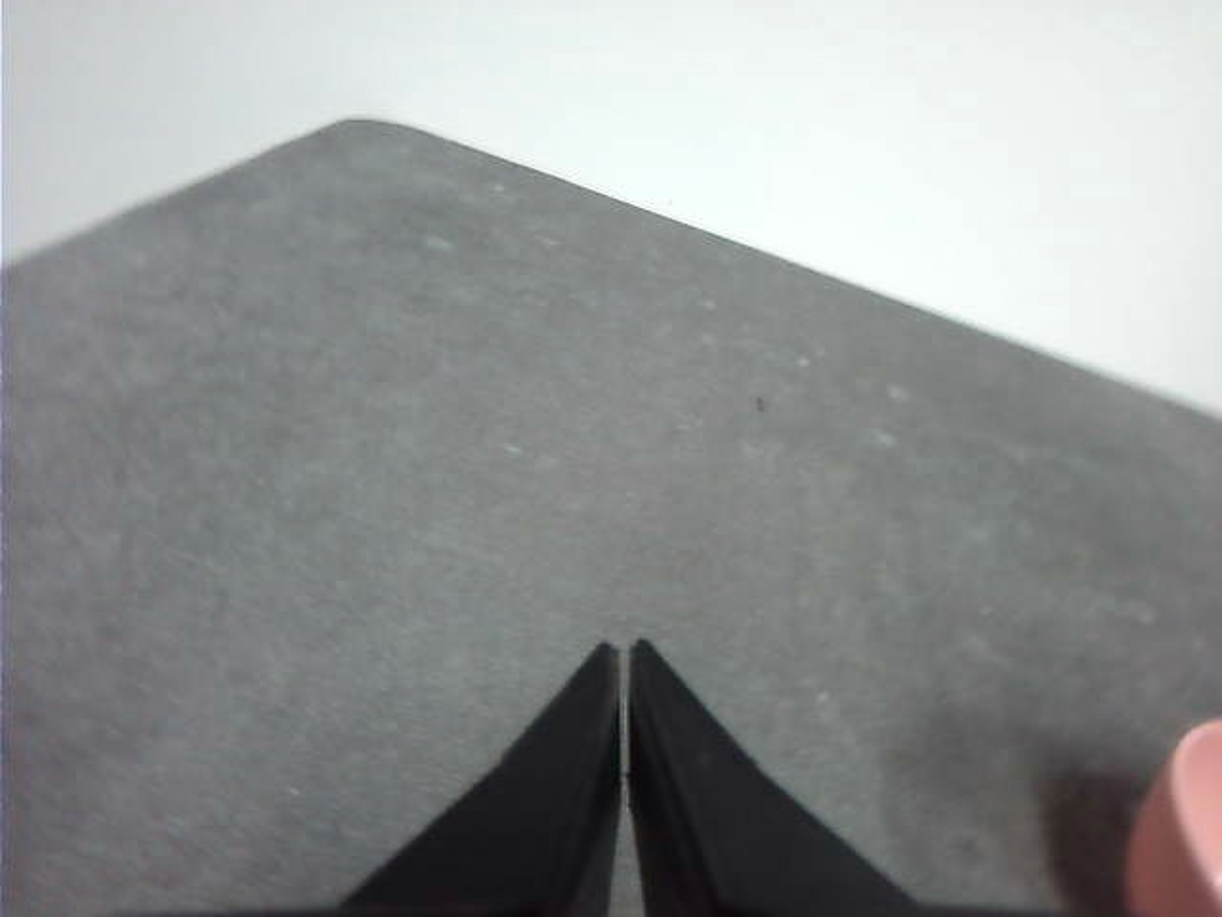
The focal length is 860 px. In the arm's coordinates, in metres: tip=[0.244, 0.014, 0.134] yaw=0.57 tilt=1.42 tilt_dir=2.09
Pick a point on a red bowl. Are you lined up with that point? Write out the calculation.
Red bowl: at (1182, 831)
Going straight down, the gripper lands: below the image
Gap right in the image ≈ 0.178 m
Gap up in the image ≈ 0.062 m
Image right, in the arm's axes = (cos(yaw), sin(yaw)) = (cos(0.57), sin(0.57)) = (0.842, 0.540)
Image up, in the arm's axes = (-sin(yaw), cos(yaw)) = (-0.540, 0.842)
Move = gap right · image right + gap up · image up = 0.178 · (0.842, 0.540) + 0.062 · (-0.540, 0.842) = (0.116, 0.148) m
Goal = tip + move = (0.244, 0.014) + (0.116, 0.148) = (0.360, 0.162) m
Length of the move = √(0.116² + 0.148²) = 0.188 m
Lined up (within 0.02 m)? 0.188 ≥ 0.02, so no
